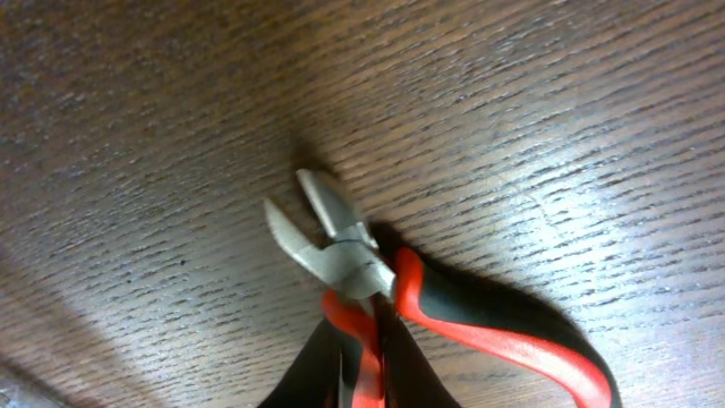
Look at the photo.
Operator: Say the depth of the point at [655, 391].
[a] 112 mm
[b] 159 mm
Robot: a
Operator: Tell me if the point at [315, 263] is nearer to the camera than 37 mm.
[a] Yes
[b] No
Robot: b
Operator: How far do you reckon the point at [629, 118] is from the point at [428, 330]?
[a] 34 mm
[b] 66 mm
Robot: b
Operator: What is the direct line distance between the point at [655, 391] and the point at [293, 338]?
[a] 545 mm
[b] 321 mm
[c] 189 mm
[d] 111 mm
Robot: d
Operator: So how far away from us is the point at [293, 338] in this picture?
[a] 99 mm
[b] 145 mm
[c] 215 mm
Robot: a
